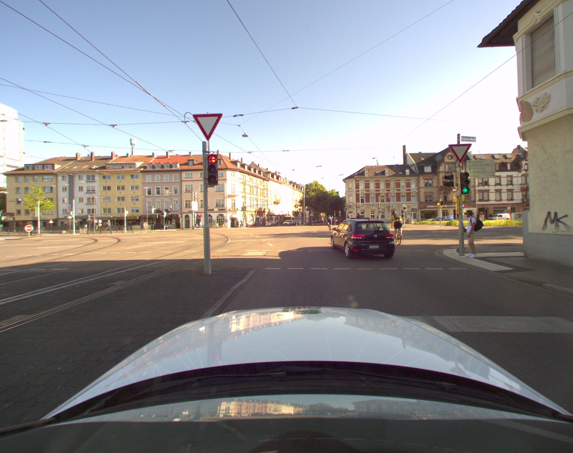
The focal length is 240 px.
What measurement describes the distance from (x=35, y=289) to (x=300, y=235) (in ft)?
52.1

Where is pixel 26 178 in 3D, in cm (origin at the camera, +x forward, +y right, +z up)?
(6250, -6512, 1202)

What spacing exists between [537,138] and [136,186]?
231 feet

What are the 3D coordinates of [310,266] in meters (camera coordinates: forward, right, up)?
(7.39, 0.78, -1.23)

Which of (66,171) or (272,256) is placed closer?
(272,256)

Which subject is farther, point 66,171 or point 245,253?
point 66,171

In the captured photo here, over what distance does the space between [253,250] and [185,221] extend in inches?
2150

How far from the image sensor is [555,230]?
21.0 ft

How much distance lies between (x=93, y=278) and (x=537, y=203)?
1284 cm

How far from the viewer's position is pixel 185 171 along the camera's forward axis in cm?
5925

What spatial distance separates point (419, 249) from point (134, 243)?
56.0 ft

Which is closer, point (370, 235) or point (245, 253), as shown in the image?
point (370, 235)

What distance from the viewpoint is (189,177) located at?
194 feet

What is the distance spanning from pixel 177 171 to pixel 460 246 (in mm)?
61626

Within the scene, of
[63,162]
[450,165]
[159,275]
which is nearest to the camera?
[159,275]

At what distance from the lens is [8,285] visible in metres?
5.89

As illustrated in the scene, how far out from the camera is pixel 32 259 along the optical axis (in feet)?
33.3

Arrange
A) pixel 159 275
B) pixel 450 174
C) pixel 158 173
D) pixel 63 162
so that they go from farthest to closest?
pixel 63 162
pixel 158 173
pixel 450 174
pixel 159 275

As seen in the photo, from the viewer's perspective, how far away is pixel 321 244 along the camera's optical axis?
43.2 feet

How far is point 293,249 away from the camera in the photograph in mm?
11107

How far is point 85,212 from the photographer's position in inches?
2411

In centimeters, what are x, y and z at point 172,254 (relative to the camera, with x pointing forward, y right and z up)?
(1040, -479, -117)

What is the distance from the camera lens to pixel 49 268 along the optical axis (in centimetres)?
813
